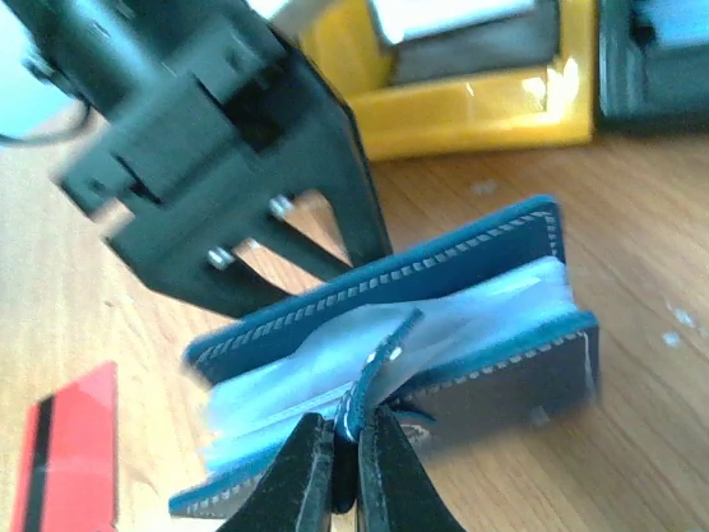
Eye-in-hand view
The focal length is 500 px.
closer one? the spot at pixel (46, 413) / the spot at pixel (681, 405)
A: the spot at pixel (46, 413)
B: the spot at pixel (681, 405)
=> B
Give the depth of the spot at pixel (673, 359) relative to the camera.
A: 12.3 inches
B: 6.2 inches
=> B
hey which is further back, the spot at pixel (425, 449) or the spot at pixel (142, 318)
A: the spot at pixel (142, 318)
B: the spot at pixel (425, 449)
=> A
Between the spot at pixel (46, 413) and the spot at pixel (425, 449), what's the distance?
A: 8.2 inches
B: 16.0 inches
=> A
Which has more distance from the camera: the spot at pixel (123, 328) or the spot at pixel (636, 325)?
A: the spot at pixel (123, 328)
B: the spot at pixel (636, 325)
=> A
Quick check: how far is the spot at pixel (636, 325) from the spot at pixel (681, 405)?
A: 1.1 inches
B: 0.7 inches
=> A
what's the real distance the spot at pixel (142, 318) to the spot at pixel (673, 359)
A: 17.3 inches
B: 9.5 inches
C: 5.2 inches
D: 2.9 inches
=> B
